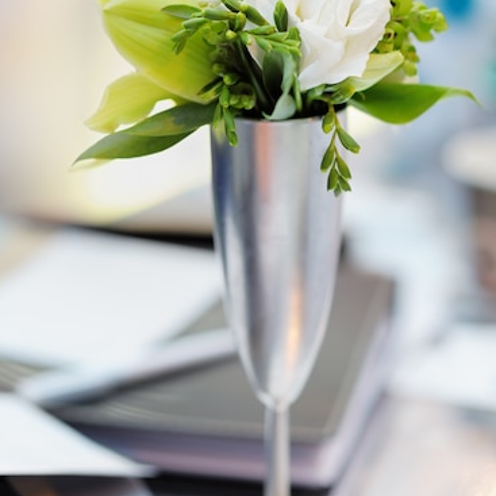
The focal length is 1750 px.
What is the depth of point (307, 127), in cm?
74.2
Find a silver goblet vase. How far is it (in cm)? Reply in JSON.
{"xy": [275, 329], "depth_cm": 78.0}
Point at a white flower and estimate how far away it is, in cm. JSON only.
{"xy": [335, 11], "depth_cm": 72.0}
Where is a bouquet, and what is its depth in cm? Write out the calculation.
Location: (268, 41)
Opposite edges: (106, 89), (441, 14)
Size in pixels = √((441 - 106)² + (89 - 14)²) = 343 px
Physical size ≈ 14.5 cm
Depth = focal length × physical size / size in pixels = 1750 × 14.5 / 343 = 74.0 cm
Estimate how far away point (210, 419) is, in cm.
87.6
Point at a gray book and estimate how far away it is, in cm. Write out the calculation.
Location: (233, 412)
Opposite edges: (119, 450), (387, 358)
Size in pixels = √((387 - 119)² + (450 - 358)²) = 283 px
Physical size ≈ 14.4 cm
Depth = focal length × physical size / size in pixels = 1750 × 14.4 / 283 = 89.0 cm
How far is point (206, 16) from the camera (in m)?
0.716
